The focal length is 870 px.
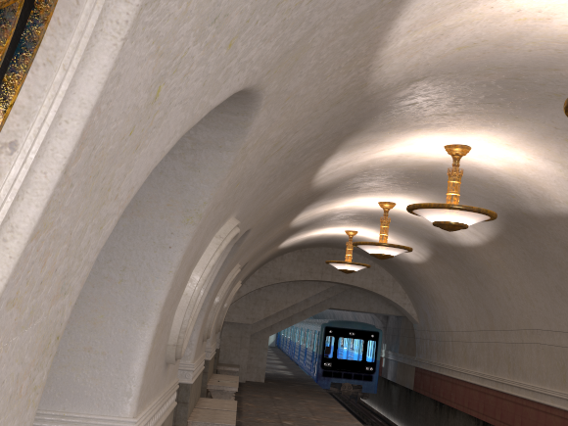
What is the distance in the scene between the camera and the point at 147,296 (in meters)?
5.08

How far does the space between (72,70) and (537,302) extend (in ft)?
43.4

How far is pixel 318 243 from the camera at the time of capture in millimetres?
22484

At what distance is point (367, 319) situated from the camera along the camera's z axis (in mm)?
33647

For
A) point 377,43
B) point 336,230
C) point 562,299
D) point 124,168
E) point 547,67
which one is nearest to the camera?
point 124,168

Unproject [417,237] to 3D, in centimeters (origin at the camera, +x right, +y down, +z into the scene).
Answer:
(268, 49, 1724)

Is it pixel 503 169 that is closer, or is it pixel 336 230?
pixel 503 169

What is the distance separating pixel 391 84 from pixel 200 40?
411 cm

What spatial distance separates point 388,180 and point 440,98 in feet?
15.6

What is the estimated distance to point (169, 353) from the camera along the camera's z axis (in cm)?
644

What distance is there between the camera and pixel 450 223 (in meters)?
9.34

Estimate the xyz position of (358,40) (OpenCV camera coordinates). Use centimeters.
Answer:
(39, -88, 448)

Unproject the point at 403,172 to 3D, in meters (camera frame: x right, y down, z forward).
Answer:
(1.59, -0.53, 11.48)

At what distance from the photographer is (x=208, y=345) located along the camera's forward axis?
55.7 feet

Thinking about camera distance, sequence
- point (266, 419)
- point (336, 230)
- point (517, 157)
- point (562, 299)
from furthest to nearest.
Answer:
point (336, 230) → point (266, 419) → point (562, 299) → point (517, 157)

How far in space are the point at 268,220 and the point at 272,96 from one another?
22.6ft

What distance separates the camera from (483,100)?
760 centimetres

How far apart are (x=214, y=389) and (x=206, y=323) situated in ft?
16.8

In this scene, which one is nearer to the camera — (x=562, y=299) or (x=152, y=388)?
(x=152, y=388)

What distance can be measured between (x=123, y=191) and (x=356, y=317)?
3469 centimetres

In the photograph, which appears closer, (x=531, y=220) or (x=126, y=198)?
(x=126, y=198)

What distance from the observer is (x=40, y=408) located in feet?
16.6

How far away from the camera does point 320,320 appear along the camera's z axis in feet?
109
